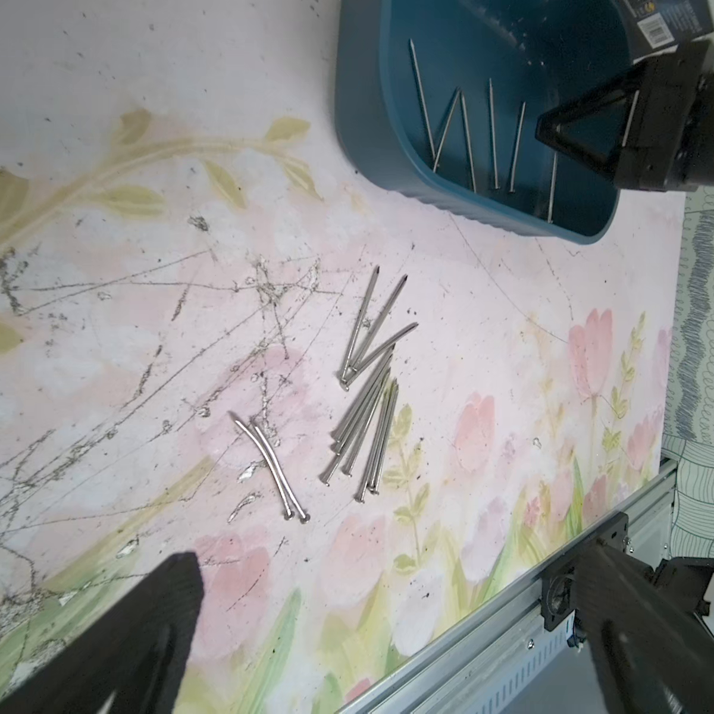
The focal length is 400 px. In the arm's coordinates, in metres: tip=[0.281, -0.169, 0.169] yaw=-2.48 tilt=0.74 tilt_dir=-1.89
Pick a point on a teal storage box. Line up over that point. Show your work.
Teal storage box: pixel (363, 123)
Going straight down, the gripper lands at: (215, 428)
Gap right in the image: about 0.065 m
Gap up in the image: about 0.148 m
Image right, in the arm's axes = (cos(yaw), sin(yaw)) = (cos(-2.48), sin(-2.48)) = (-0.789, -0.614)
Image up, in the arm's axes = (-sin(yaw), cos(yaw)) = (0.614, -0.789)
Move = gap right * image right + gap up * image up = 0.065 * (-0.789, -0.614) + 0.148 * (0.614, -0.789) = (0.040, -0.157) m
Goal = tip + move = (0.281, -0.169) + (0.040, -0.157) = (0.321, -0.326) m
Distance to move = sqrt(0.040^2 + (-0.157)^2) = 0.162 m
Already lined up (within 0.02 m)? 0.162 >= 0.02, so no
